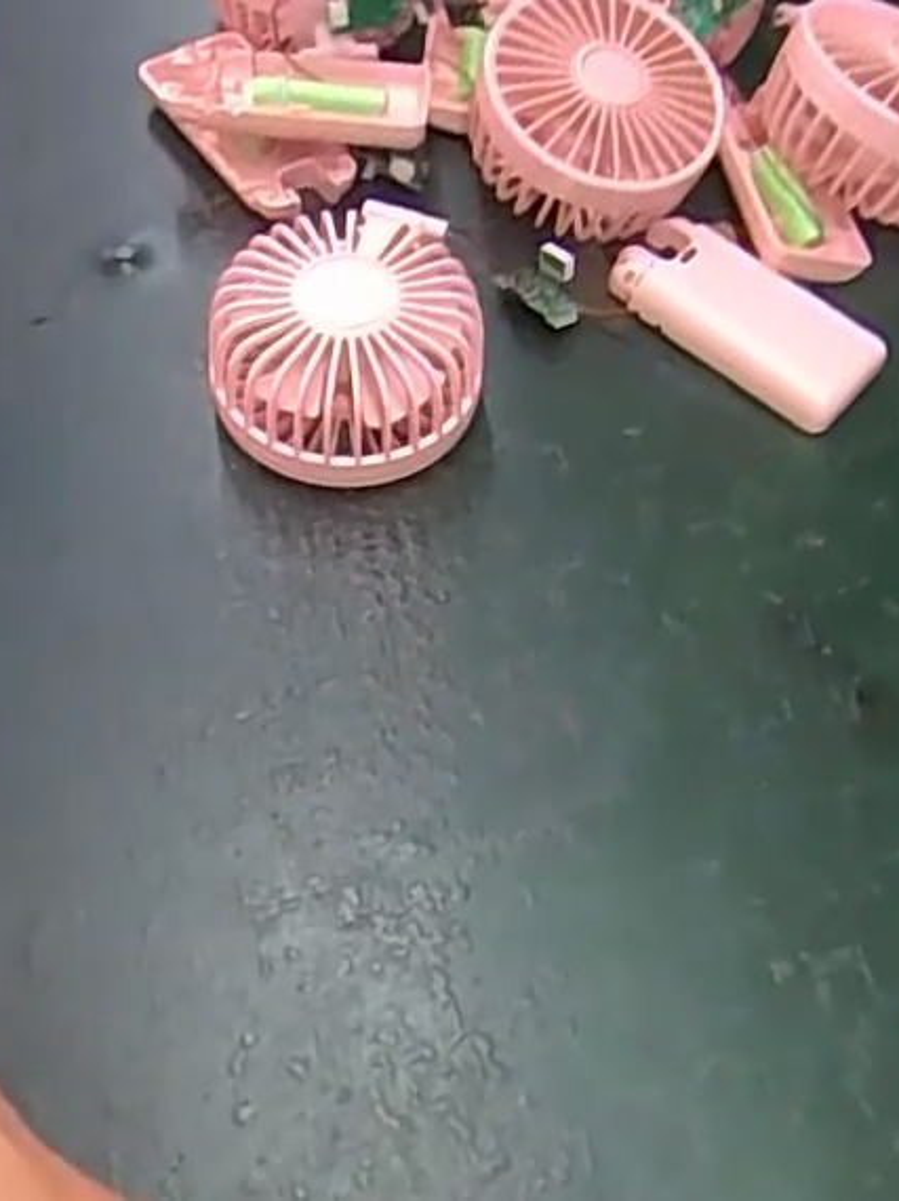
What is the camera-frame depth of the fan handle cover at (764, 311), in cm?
42.8
